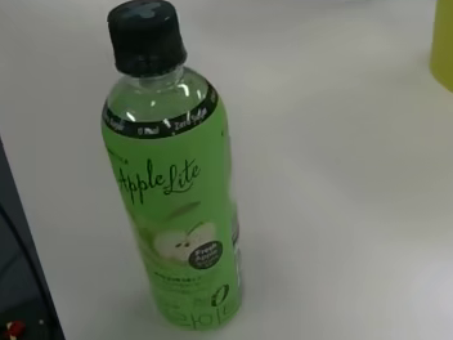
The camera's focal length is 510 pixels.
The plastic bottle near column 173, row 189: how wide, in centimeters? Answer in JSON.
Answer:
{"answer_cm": 6.0}
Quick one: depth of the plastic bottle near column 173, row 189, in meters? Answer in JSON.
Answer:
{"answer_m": 0.248}
